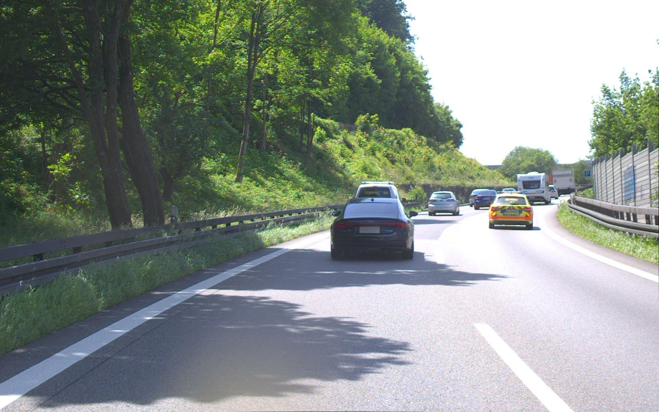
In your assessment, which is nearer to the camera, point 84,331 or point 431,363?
point 431,363

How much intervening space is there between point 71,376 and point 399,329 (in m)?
4.56

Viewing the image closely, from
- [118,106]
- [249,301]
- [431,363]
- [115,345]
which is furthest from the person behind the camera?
[118,106]

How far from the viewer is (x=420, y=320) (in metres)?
14.4

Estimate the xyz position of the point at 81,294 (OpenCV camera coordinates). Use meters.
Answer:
(-2.88, 1.08, 13.80)

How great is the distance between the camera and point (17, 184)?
4153 cm

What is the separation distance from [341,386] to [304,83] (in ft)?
192

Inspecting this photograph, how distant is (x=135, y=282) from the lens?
53.6ft

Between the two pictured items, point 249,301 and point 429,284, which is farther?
point 429,284

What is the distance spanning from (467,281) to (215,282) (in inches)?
174

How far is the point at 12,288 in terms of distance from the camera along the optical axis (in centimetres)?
1299

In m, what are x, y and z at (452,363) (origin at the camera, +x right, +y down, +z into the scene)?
(1.15, 1.48, 10.79)

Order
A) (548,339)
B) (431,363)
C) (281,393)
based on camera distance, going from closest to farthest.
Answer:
(281,393) < (431,363) < (548,339)

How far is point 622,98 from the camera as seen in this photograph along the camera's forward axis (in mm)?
65358

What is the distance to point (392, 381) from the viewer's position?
9582 mm

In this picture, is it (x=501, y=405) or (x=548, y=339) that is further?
(x=548, y=339)

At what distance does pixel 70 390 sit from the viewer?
8.89 metres

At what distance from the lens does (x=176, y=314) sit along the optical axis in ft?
48.1

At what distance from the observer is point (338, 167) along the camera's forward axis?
79.2 m

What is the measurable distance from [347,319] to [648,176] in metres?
31.6

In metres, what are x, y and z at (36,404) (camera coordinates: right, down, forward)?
(-2.09, 1.45, 8.44)

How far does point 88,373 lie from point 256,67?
6430 centimetres

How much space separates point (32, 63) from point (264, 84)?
3678cm
